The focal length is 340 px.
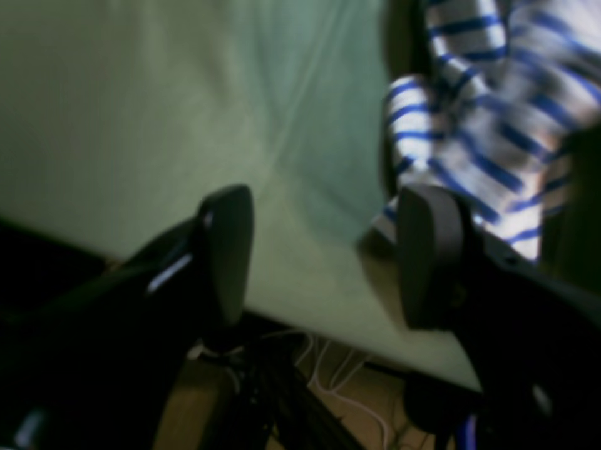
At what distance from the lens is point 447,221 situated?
0.082 metres

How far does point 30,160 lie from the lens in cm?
16.3

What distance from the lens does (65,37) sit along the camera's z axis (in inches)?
6.77

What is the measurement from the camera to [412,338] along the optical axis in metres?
0.210

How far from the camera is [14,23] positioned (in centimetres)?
16.6

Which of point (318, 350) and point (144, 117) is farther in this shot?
point (318, 350)

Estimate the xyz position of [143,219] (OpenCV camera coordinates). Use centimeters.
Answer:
(-7.6, -0.2, 17.4)

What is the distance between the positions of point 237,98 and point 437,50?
0.441 feet

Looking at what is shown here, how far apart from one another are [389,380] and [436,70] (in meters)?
0.999

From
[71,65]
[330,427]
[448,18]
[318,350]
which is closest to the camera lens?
[71,65]

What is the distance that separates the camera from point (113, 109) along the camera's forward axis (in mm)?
175

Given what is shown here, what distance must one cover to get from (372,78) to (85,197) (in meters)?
0.178

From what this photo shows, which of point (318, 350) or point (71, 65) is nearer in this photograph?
point (71, 65)

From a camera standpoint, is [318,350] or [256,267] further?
[318,350]

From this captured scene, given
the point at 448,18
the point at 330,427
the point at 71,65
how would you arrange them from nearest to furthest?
the point at 71,65 → the point at 448,18 → the point at 330,427

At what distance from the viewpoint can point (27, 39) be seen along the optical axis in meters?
0.167

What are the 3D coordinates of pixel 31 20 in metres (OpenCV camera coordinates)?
(-0.125, -0.096, 0.169)

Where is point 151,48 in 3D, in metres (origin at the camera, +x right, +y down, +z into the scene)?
(-0.076, -0.091, 0.183)

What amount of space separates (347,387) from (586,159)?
2.948 feet

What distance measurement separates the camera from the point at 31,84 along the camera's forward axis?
0.545 feet

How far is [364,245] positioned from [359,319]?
0.145ft

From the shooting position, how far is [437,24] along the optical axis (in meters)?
0.216

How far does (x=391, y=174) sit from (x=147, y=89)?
0.147m
